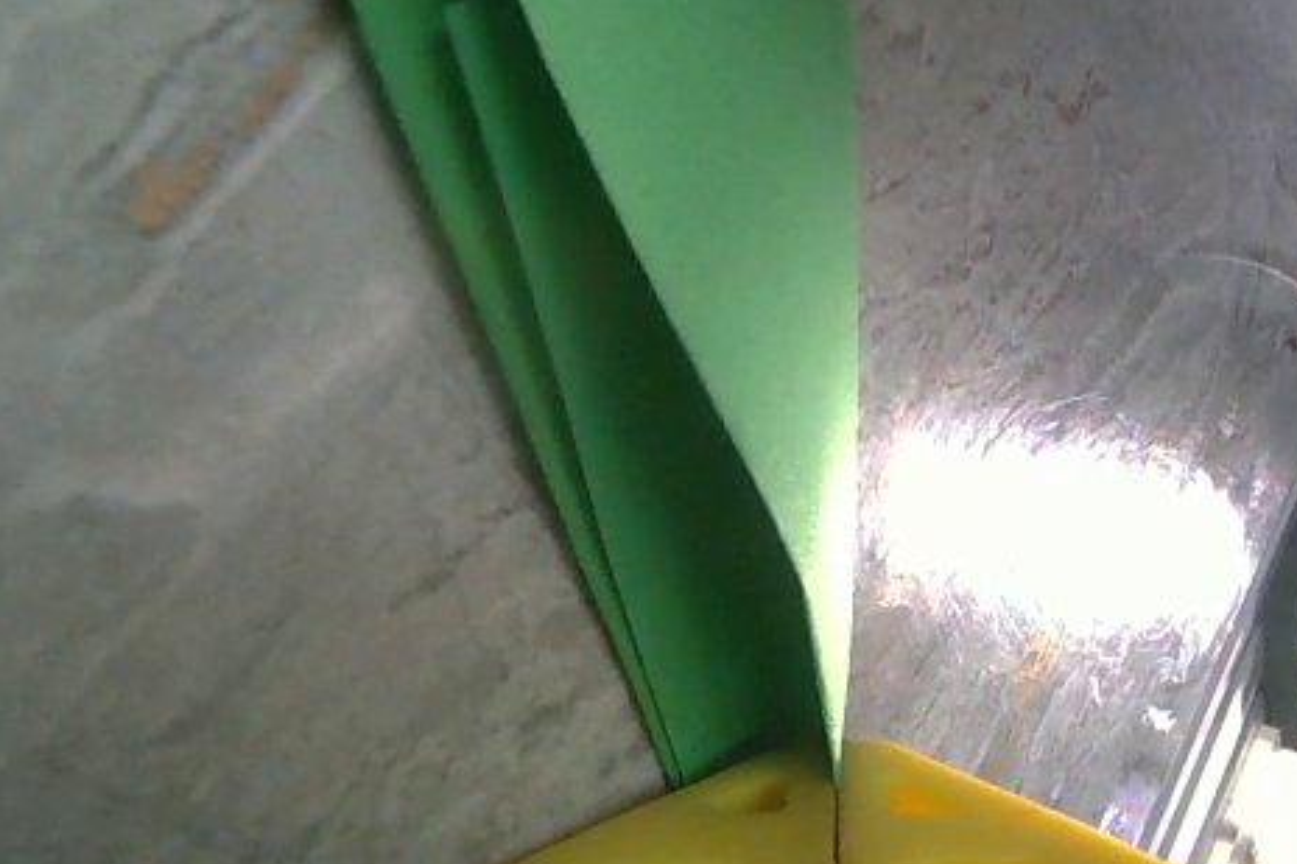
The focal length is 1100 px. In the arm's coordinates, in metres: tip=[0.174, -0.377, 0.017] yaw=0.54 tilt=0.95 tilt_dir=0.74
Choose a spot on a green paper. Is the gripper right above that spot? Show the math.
Green paper: at (697, 471)
Spot straight below the gripper: (771, 781)
Error right in the picture: about -0.011 m
Error up in the picture: about 0.034 m
Picture right, in the arm's axes = (cos(yaw), sin(yaw)) = (cos(0.54), sin(0.54)) = (0.858, 0.514)
Picture up, in the arm's axes = (-sin(yaw), cos(yaw)) = (-0.514, 0.858)
Move = error right * picture right + error up * picture up = -0.011 * (0.858, 0.514) + 0.034 * (-0.514, 0.858) = (-0.027, 0.024) m
New position = tip + move = (0.174, -0.377) + (-0.027, 0.024) = (0.147, -0.353) m
Length of the move = sqrt((-0.027)^2 + 0.024^2) = 0.036 m
Lined up (within 0.02 m)? 0.036 >= 0.02, so no
